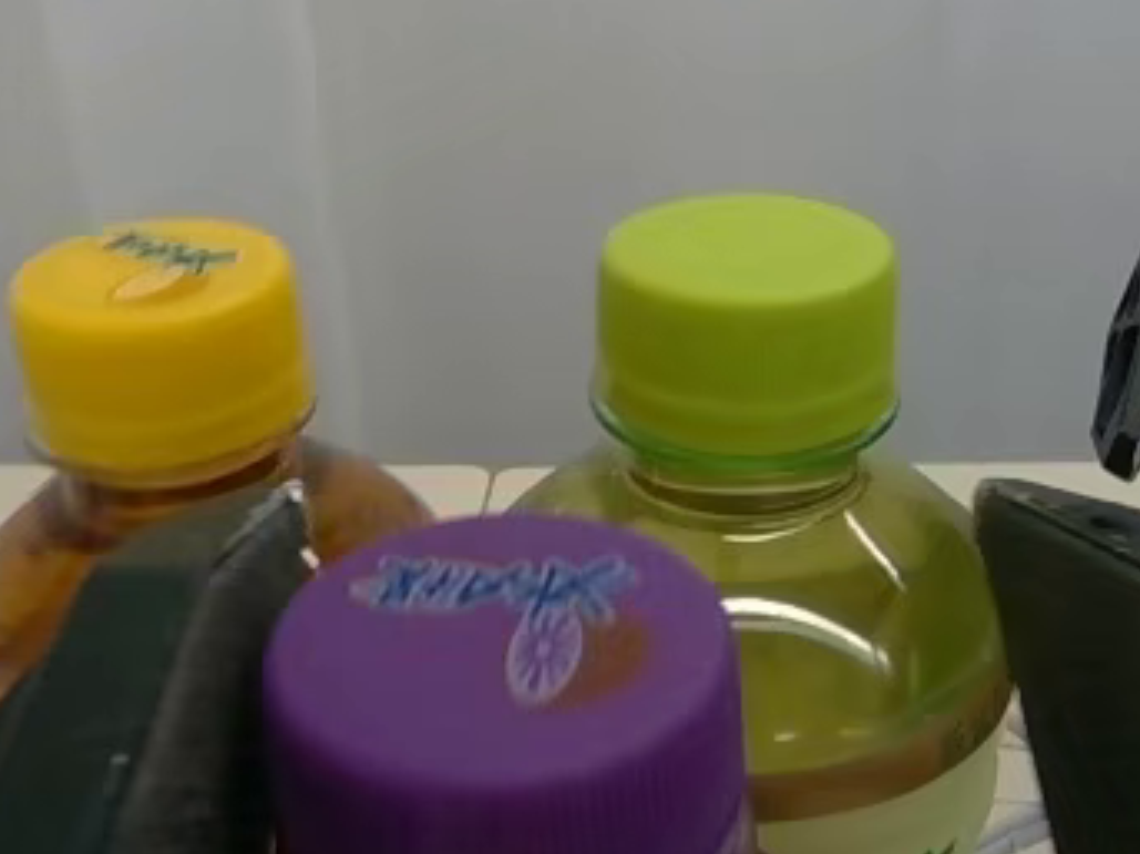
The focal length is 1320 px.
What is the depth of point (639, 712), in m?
0.07
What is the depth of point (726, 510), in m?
0.13
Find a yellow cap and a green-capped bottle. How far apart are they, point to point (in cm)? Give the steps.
Yellow cap: at (164, 353), depth ~ 11.9 cm
Green-capped bottle: at (746, 314), depth ~ 11.2 cm
Gap in the image plane ~ 5.2 cm
Depth gap = 11.9 - 11.2 = 0.7 cm
Distance = sqrt(gap in the image plane**2 + depth gap**2) = sqrt(5.2**2 + 0.7**2) = 5.2 cm
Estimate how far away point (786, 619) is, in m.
0.13
